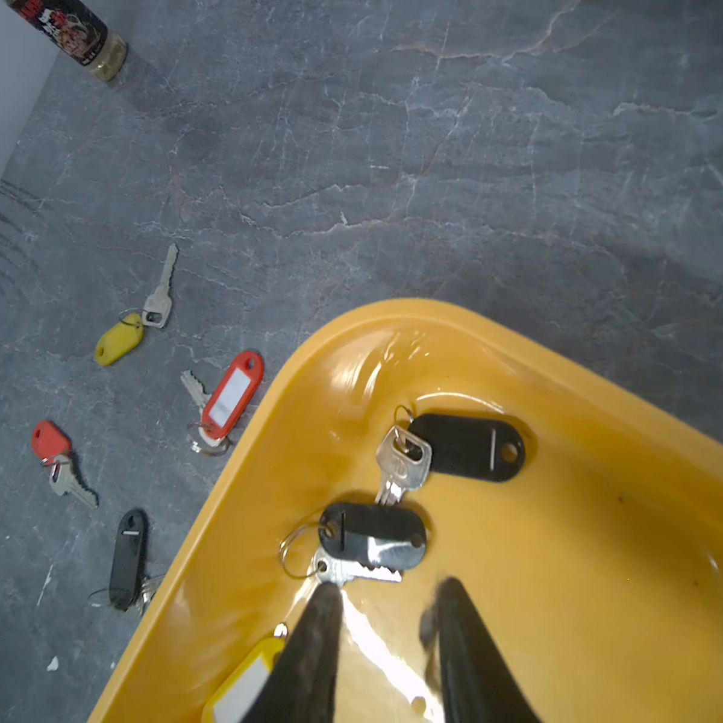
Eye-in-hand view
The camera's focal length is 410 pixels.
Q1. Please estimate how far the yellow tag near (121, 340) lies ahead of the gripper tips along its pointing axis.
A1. 182 mm

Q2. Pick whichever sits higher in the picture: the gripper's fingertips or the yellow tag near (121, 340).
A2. the yellow tag near (121, 340)

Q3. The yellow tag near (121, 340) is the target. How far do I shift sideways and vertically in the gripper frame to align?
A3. 180 mm to the left and 22 mm down

